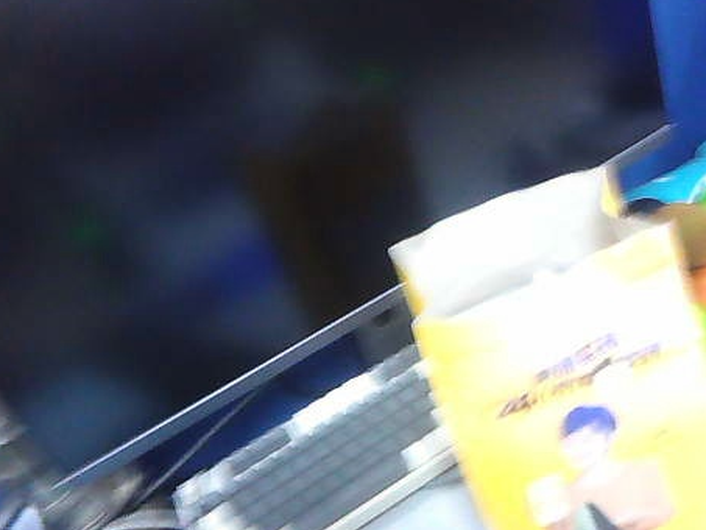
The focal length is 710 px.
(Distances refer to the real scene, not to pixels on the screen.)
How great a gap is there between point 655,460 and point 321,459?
320 millimetres

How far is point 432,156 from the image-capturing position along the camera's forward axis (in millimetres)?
570

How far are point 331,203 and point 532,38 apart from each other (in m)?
0.21

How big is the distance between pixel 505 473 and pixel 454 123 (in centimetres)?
27.8

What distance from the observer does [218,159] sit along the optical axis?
1.658 feet

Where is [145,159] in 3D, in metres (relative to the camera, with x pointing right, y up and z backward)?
(-0.142, 0.072, -0.487)

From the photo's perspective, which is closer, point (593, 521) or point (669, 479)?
point (593, 521)

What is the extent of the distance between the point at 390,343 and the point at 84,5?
1.418 feet

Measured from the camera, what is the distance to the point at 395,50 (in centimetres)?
52.6

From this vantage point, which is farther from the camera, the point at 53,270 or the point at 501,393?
the point at 53,270

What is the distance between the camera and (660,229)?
1.194 feet

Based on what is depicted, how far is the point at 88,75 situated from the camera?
454 mm

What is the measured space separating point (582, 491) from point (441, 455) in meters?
0.21

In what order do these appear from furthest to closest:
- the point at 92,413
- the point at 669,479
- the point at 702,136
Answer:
the point at 702,136
the point at 92,413
the point at 669,479

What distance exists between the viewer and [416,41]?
1.737 ft

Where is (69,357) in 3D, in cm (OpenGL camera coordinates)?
(-20.3, -6.6, -51.8)

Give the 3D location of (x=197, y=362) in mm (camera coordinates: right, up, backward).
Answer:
(-121, -75, -557)

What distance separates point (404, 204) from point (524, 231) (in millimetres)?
135

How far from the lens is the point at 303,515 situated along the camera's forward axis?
626 mm

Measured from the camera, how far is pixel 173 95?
1.568 feet

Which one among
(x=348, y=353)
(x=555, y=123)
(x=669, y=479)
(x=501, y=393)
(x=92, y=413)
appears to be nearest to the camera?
(x=501, y=393)

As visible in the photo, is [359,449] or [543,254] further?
[359,449]

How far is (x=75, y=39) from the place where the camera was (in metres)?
0.44
